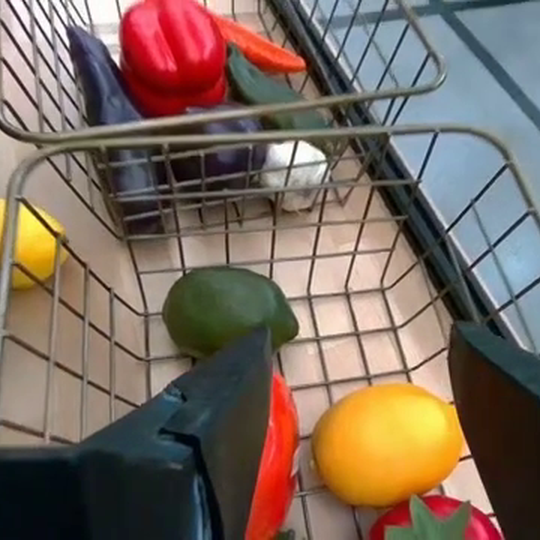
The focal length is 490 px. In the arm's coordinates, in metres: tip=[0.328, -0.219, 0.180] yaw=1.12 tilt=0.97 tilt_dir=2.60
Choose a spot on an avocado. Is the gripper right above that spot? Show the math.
Avocado: pixel (224, 300)
Going straight down, the gripper lands at: (292, 473)
Offset right in the picture ≈ -0.037 m
Offset up in the picture ≈ 0.086 m
Picture right, in the arm's axes = (cos(yaw), sin(yaw)) = (cos(1.12), sin(1.12)) = (0.436, 0.900)
Picture up, in the arm's axes = (-sin(yaw), cos(yaw)) = (-0.900, 0.436)
Move = offset right * picture right + offset up * picture up = -0.037 * (0.436, 0.900) + 0.086 * (-0.900, 0.436) = (-0.094, 0.004) m
Goal = tip + move = (0.328, -0.219) + (-0.094, 0.004) = (0.234, -0.215) m
Distance to move = sqrt((-0.094)^2 + 0.004^2) = 0.094 m
Lined up (within 0.02 m)? 0.094 >= 0.02, so no
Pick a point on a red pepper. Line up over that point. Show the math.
Red pepper: pixel (170, 36)
Going straight down, the gripper lands at: (292, 473)
Offset right in the picture ≈ -0.094 m
Offset up in the picture ≈ 0.274 m
Picture right, in the arm's axes = (cos(yaw), sin(yaw)) = (cos(1.12), sin(1.12)) = (0.436, 0.900)
Picture up, in the arm's axes = (-sin(yaw), cos(yaw)) = (-0.900, 0.436)
Move = offset right * picture right + offset up * picture up = -0.094 * (0.436, 0.900) + 0.274 * (-0.900, 0.436) = (-0.288, 0.035) m
Goal = tip + move = (0.328, -0.219) + (-0.288, 0.035) = (0.040, -0.184) m
Distance to move = sqrt((-0.288)^2 + 0.035^2) = 0.290 m
Lined up before moving (within 0.02 m)? 0.290 >= 0.02, so no
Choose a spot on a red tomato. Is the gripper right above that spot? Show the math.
Red tomato: pixel (444, 504)
Going straight down, the gripper lands at: (292, 473)
Offset right in the picture ≈ 0.070 m
Offset up in the picture ≈ -0.009 m
Picture right, in the arm's axes = (cos(yaw), sin(yaw)) = (cos(1.12), sin(1.12)) = (0.436, 0.900)
Picture up, in the arm's axes = (-sin(yaw), cos(yaw)) = (-0.900, 0.436)
Move = offset right * picture right + offset up * picture up = 0.070 * (0.436, 0.900) + (-0.009) * (-0.900, 0.436) = (0.039, 0.059) m
Goal = tip + move = (0.328, -0.219) + (0.039, 0.059) = (0.367, -0.160) m
Distance to move = sqrt(0.039^2 + 0.059^2) = 0.071 m
Lined up (within 0.02 m)? 0.071 >= 0.02, so no
